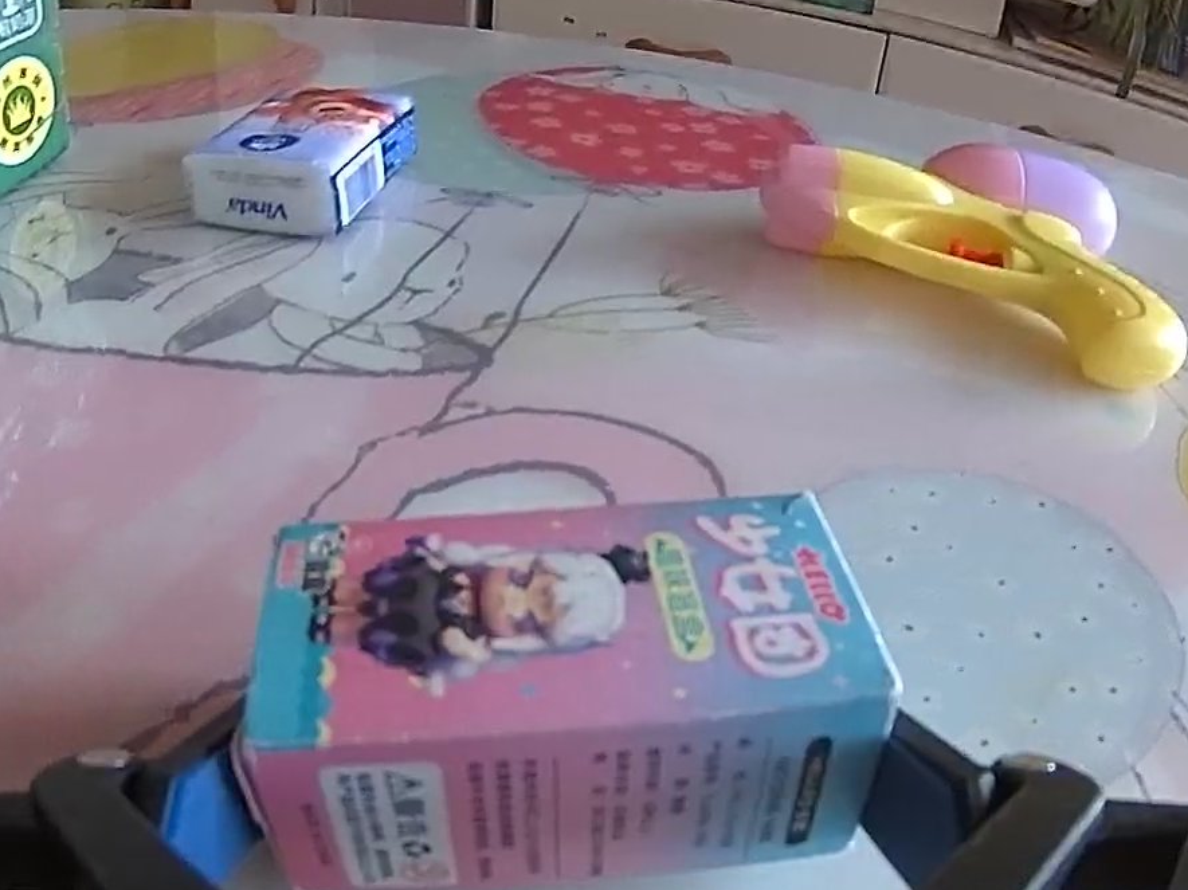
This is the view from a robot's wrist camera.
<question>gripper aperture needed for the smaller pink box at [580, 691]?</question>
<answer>4.4 cm</answer>
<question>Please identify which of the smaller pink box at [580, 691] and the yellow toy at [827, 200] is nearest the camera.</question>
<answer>the smaller pink box</answer>
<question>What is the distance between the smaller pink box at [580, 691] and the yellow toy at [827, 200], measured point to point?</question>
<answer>20.2 cm</answer>
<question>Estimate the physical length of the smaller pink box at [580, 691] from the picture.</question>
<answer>7.0 cm</answer>
